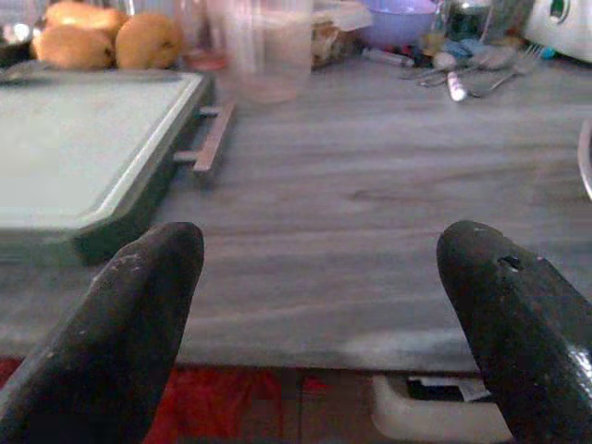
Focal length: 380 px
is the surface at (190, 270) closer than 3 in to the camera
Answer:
Nope
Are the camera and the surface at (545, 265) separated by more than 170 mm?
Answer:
Nope
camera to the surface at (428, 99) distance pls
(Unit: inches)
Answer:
15.4 in
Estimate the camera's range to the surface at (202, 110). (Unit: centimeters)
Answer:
32.5 cm
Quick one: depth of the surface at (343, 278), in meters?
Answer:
0.187 m
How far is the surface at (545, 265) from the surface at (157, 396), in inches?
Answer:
3.1 in
